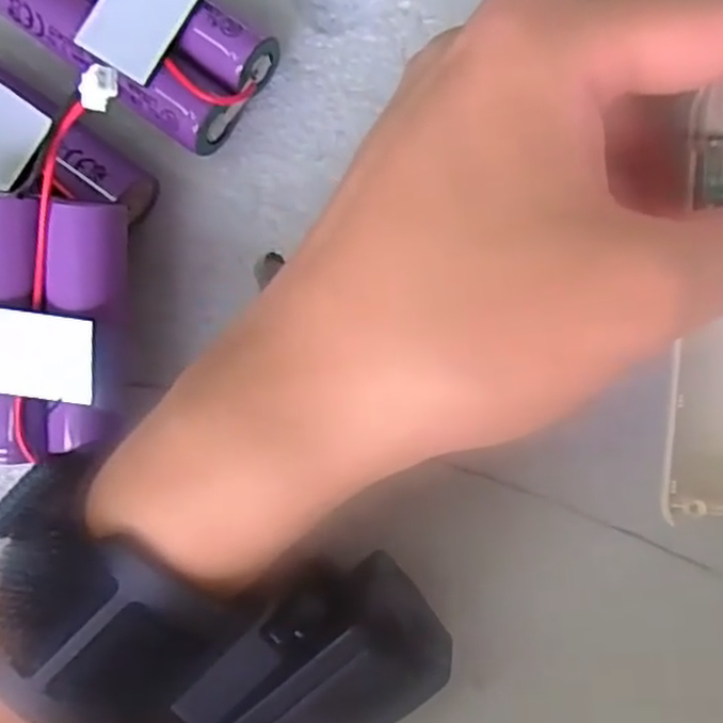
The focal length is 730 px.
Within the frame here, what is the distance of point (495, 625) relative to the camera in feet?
0.600

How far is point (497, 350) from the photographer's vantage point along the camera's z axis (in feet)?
0.380

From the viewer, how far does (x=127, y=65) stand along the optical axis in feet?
0.608

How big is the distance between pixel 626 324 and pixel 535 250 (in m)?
0.020

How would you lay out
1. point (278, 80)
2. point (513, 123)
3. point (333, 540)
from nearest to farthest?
1. point (513, 123)
2. point (333, 540)
3. point (278, 80)

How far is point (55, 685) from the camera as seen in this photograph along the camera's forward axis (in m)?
0.125

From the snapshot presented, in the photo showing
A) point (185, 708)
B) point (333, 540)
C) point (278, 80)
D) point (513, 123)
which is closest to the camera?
point (513, 123)

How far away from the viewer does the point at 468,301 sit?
0.115 metres

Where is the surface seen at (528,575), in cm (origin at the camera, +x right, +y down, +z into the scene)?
(4.3, 5.5, 18.2)

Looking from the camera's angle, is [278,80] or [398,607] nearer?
[398,607]

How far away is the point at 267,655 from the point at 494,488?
0.068 m

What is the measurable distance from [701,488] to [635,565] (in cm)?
2.6

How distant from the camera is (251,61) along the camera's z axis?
188mm

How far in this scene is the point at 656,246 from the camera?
0.390 feet

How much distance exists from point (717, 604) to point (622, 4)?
14.0cm

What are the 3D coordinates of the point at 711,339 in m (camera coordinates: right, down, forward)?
(0.085, -0.005, 0.170)

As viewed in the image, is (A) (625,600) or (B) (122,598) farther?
(A) (625,600)

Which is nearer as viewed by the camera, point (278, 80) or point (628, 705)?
point (628, 705)

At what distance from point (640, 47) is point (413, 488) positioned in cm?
10.9

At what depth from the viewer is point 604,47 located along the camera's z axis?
0.121 m

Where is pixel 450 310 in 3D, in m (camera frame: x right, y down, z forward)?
(0.014, -0.008, 0.114)

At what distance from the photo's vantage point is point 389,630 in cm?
15.2

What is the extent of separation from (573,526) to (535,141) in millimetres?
104
